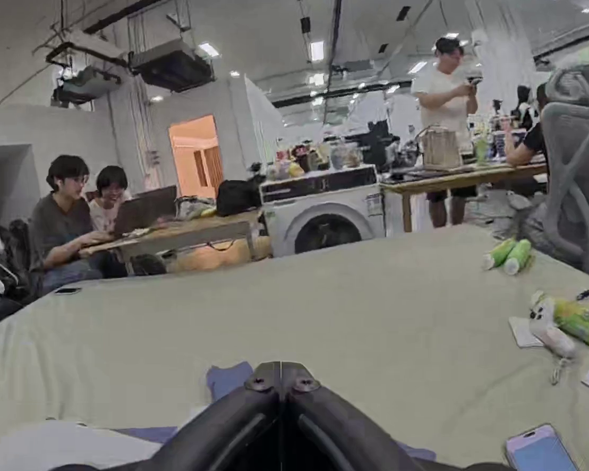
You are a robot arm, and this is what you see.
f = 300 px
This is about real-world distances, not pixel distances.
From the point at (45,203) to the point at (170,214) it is 0.77 meters.
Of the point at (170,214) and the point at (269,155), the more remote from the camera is the point at (269,155).
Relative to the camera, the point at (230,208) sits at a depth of 1.44 meters.
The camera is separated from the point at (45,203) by 1.33 meters.
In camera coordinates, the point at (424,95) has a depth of 1.93 meters.
